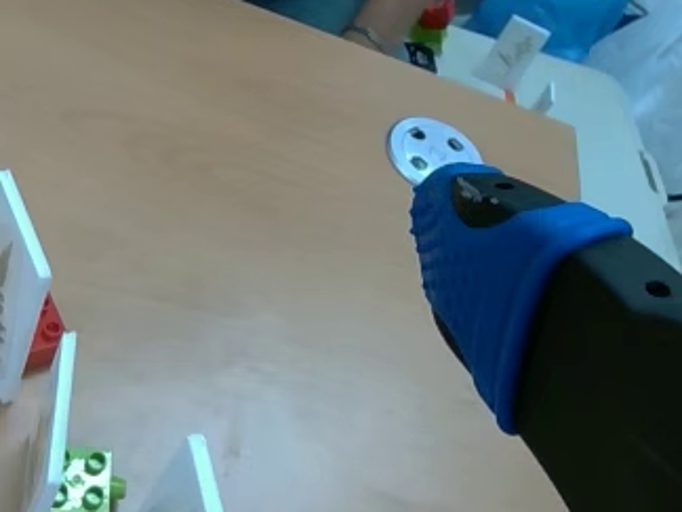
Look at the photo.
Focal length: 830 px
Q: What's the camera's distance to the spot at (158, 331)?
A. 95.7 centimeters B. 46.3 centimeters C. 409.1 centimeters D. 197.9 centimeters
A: B
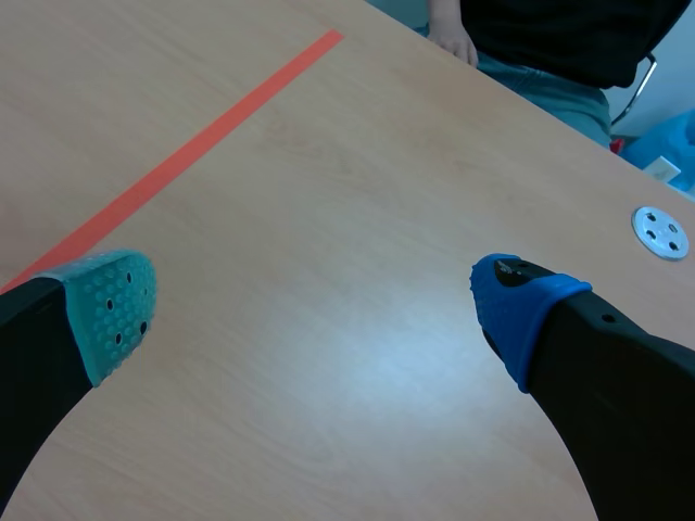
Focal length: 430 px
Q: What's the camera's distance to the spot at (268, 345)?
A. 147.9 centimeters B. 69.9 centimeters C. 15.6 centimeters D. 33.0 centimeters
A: D
